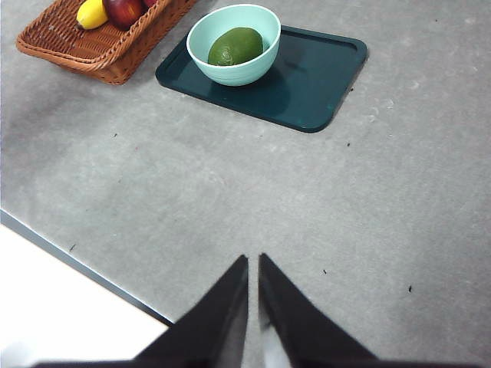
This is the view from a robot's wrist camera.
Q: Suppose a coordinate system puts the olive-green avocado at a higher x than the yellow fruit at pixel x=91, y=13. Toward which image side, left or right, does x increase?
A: Right
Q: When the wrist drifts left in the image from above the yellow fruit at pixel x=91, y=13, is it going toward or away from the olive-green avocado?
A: Away from
